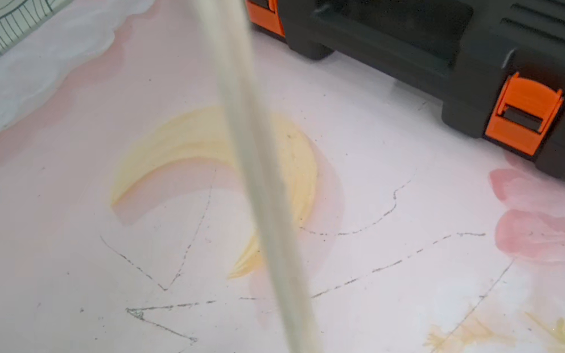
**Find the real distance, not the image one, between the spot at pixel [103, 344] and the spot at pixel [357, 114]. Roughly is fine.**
about 23 cm

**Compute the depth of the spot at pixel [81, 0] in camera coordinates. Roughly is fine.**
about 46 cm

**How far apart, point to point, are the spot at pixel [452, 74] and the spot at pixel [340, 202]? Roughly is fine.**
about 11 cm

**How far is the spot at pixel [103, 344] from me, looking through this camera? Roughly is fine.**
about 25 cm

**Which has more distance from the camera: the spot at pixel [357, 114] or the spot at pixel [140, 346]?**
the spot at pixel [357, 114]

